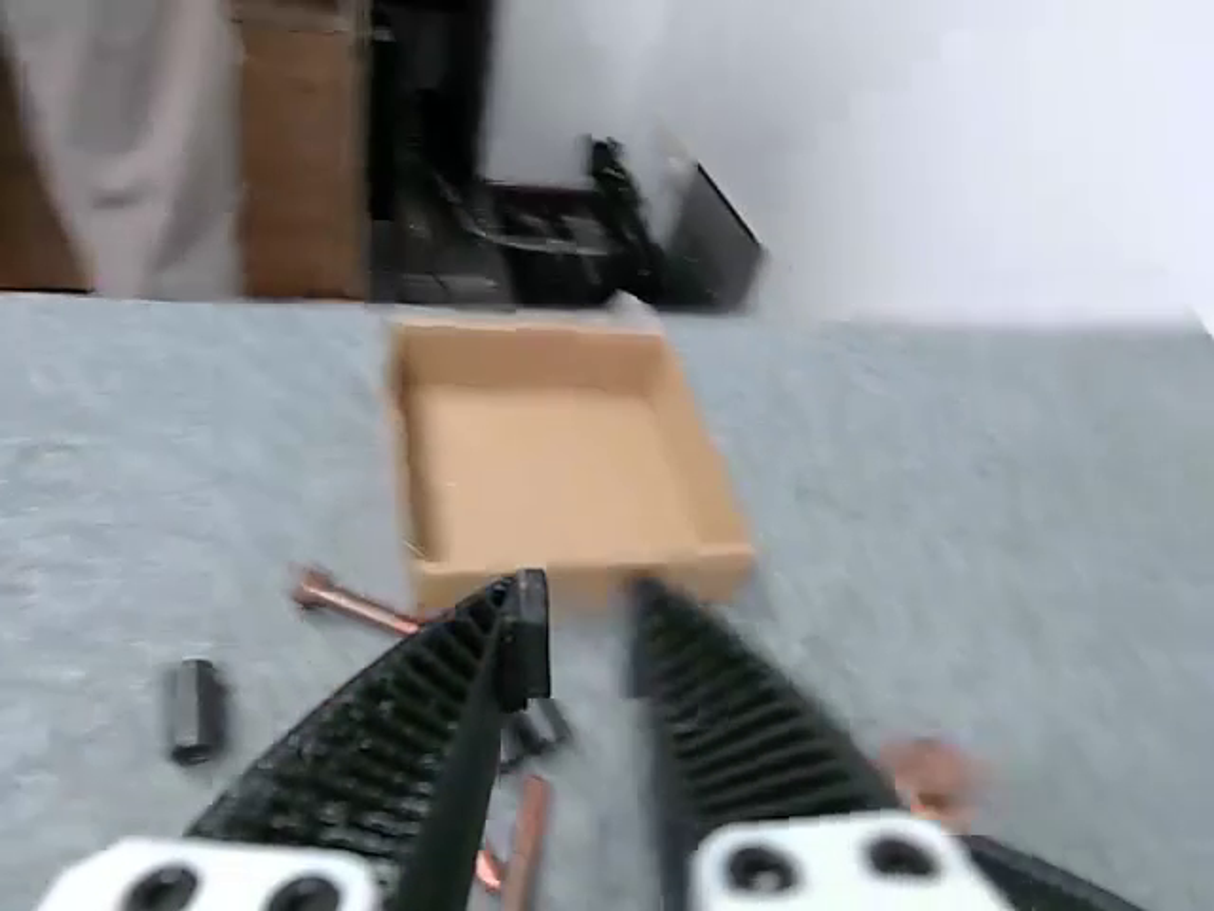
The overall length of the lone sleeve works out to 4cm.
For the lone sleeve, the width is 2cm.
